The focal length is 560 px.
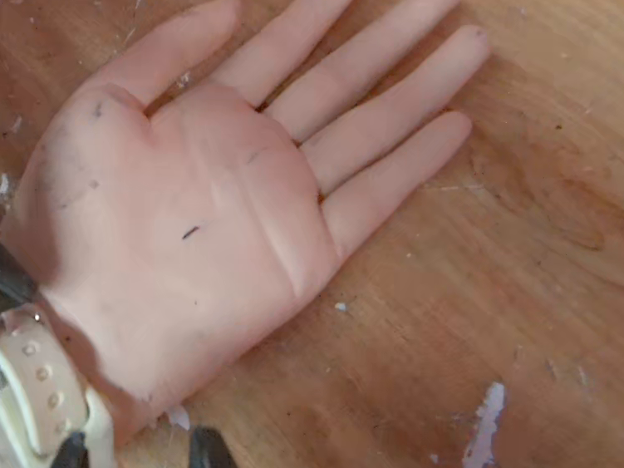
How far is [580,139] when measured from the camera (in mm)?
227

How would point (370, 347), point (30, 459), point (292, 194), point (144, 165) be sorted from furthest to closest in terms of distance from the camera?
point (370, 347), point (292, 194), point (144, 165), point (30, 459)

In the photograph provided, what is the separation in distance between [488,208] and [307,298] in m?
0.074

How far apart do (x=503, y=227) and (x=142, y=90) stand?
0.127m

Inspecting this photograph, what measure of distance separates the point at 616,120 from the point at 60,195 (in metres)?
0.194

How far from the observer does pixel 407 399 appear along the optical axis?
7.56 inches

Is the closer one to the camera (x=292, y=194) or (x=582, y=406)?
(x=292, y=194)

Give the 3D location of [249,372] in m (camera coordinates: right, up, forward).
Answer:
(-0.021, -0.039, 0.181)

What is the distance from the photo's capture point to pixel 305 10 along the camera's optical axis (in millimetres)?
192

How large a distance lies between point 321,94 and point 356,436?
3.83 inches

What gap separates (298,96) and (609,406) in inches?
4.89

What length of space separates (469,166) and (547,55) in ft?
0.176

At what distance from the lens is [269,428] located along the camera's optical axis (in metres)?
0.179

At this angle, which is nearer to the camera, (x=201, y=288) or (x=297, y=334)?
(x=201, y=288)

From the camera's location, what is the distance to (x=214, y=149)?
0.523ft

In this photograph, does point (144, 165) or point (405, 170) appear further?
point (405, 170)

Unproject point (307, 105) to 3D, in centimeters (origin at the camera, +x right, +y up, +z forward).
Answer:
(-0.2, 3.9, 18.4)

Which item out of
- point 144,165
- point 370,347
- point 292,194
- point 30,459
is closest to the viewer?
point 30,459

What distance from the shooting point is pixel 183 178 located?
0.153 metres

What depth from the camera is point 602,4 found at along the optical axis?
0.243 m

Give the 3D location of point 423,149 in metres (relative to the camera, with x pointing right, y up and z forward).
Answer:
(0.033, 0.027, 0.199)

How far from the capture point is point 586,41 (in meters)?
0.238

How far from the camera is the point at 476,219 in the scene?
21.1cm
